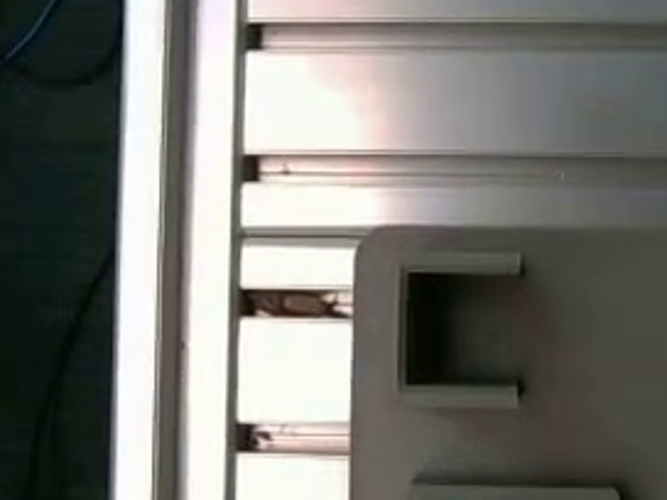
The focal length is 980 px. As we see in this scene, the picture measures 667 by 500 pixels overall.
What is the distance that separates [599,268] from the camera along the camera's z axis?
0.268 m

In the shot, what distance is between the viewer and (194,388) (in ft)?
0.963

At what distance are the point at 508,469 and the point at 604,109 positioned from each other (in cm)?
10.7

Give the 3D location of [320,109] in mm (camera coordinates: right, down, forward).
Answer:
(-3, -42, 292)

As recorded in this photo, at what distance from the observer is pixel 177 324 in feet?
0.972

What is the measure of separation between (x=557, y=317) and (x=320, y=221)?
0.246ft

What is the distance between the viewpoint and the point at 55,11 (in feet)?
3.971

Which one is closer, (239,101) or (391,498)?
(391,498)

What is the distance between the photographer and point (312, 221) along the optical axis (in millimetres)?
290

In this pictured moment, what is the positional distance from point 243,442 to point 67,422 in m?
0.947

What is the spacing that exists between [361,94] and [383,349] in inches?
2.97

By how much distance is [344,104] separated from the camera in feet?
0.953

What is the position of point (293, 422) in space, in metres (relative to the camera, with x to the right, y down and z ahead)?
(-0.011, 0.051, 0.289)

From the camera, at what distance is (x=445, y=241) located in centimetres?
27.9

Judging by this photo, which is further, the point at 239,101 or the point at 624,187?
the point at 239,101

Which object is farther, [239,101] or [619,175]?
[239,101]

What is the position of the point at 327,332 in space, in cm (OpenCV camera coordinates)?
(-0.1, 2.4, 28.7)

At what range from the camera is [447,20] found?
28.5 cm

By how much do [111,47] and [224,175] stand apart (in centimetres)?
95.6

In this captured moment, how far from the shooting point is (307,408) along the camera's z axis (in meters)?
0.288

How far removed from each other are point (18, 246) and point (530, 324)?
1.027 m
